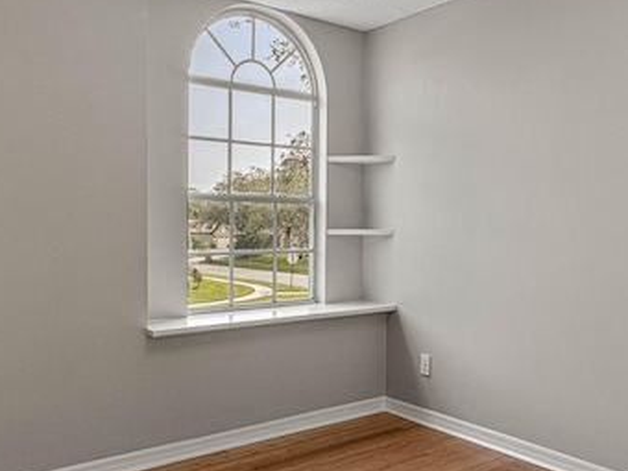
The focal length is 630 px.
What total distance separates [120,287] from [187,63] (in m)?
1.31

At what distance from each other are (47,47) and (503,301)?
256 cm

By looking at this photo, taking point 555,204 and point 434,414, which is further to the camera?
point 434,414

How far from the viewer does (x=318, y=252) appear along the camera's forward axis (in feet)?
13.9

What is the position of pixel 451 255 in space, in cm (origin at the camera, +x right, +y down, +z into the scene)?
(81, 12, 365)

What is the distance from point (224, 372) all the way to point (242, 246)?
2.69 ft

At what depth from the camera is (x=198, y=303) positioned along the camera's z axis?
3.76 metres

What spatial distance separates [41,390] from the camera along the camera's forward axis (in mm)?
2960

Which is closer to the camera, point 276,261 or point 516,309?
point 516,309

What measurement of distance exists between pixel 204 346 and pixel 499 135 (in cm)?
194

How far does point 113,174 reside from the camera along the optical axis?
124 inches

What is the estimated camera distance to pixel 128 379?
126 inches

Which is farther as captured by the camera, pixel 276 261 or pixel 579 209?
pixel 276 261

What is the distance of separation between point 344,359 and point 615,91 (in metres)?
2.18

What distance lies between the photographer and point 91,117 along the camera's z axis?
3071 mm

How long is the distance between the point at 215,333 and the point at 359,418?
114 centimetres

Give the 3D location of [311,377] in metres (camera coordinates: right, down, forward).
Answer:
(-0.01, 0.84, 3.79)

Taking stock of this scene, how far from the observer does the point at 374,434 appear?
3.65 metres

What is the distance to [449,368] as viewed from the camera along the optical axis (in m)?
3.67

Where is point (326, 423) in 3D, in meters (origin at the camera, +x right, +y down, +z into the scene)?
(0.08, 1.13, 3.83)

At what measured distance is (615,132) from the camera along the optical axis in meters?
2.81
